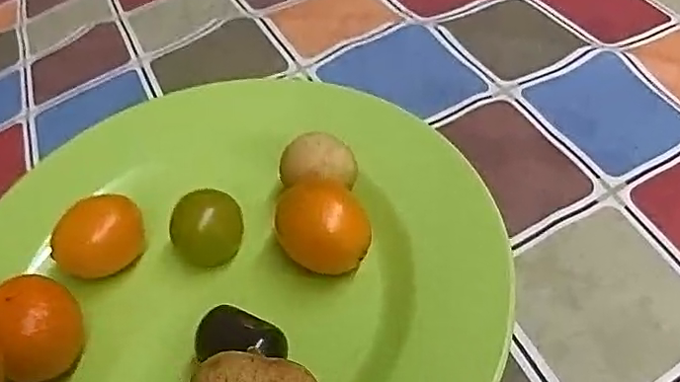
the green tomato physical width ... 1 in
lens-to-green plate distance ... 7 in
